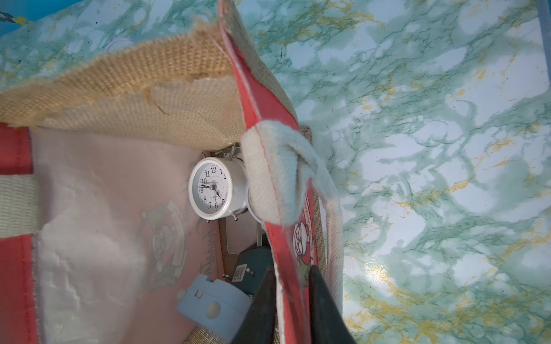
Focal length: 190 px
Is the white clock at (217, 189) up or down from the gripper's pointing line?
Down
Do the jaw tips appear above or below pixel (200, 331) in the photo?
Above
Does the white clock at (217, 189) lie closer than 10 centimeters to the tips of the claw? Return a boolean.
False
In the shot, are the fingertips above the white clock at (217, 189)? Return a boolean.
False
